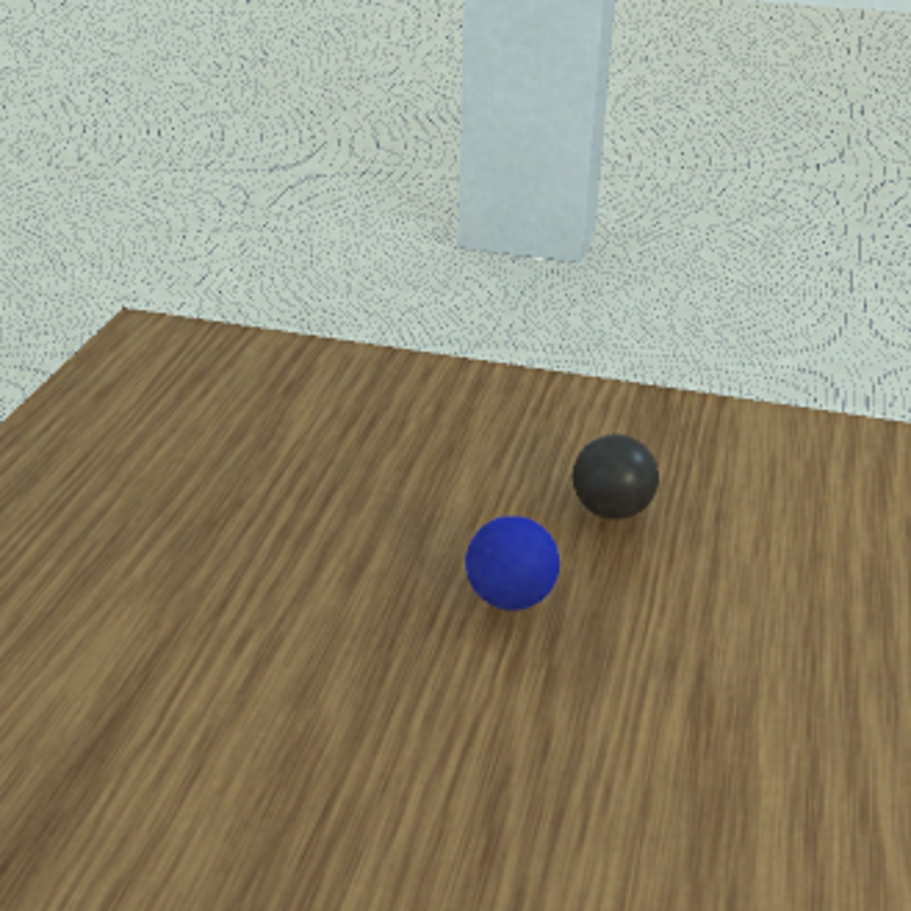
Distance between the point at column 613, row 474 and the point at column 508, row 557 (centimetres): 8.1
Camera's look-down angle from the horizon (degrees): 34
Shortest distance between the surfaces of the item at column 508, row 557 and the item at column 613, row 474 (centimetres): 4.3
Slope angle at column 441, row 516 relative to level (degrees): 0
